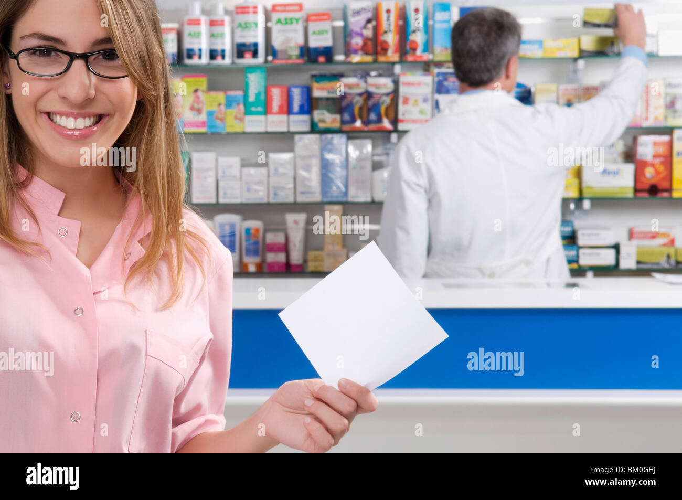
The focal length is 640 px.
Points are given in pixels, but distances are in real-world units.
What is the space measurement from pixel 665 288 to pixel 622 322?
175mm

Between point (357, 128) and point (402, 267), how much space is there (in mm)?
1251

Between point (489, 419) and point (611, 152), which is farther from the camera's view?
point (611, 152)

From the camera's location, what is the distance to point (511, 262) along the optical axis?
7.64 ft

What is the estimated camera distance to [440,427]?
210 cm

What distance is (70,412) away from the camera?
93 centimetres

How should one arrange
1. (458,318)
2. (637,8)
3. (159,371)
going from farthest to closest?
1. (637,8)
2. (458,318)
3. (159,371)

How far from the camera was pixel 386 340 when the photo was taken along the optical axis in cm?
78

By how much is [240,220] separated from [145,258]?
251 centimetres

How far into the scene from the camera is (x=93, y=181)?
107cm

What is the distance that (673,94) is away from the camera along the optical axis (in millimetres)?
3256

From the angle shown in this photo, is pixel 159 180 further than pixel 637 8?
No

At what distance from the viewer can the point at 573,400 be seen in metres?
2.03

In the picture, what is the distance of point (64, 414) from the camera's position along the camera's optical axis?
935mm

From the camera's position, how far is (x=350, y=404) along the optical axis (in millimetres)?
830

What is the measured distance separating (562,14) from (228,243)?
2.14 metres

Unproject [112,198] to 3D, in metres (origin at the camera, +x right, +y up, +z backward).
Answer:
(-0.40, 0.09, -1.11)

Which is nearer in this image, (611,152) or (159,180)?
(159,180)

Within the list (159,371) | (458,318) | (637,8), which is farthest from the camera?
(637,8)

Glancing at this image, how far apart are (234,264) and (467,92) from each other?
1639mm

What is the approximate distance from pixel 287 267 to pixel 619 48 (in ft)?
6.68

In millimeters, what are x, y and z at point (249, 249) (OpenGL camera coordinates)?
(-491, 3, -3467)

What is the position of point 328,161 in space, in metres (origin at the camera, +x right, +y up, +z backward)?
(-0.07, 0.46, -3.37)
